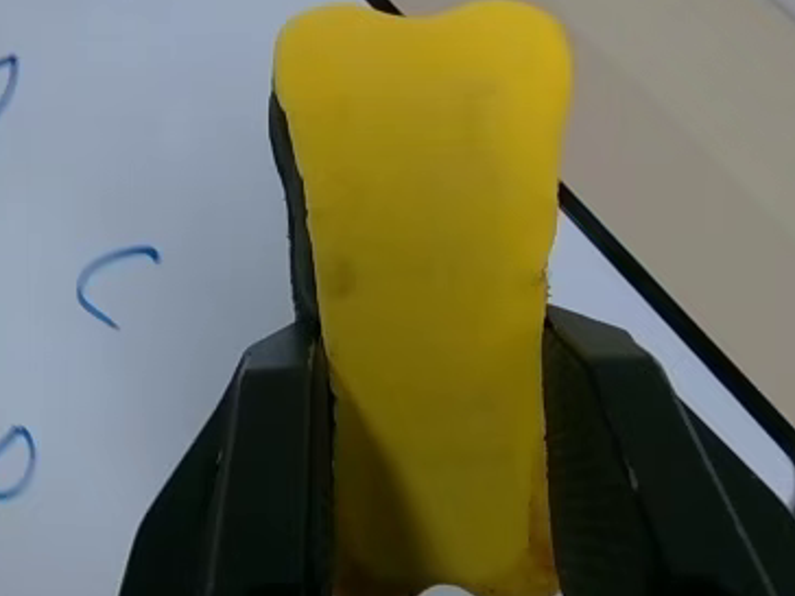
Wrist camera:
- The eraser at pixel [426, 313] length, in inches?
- 2.4 inches
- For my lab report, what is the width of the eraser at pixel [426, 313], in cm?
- 2.6 centimeters
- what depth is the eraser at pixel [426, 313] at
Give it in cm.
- 8.9 centimeters
